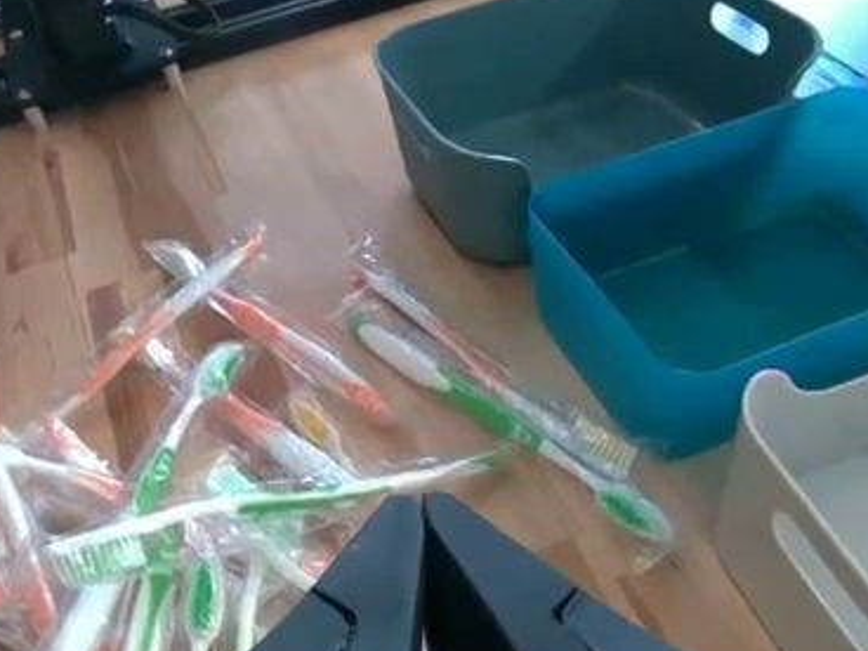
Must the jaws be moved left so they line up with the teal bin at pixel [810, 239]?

no

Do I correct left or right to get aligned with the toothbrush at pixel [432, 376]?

right

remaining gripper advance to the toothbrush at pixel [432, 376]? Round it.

0.24 m

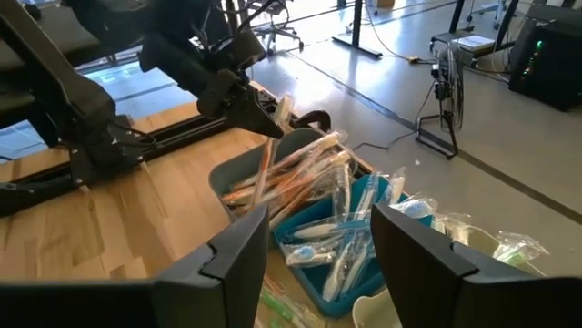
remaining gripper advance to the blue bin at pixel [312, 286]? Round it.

0.16 m

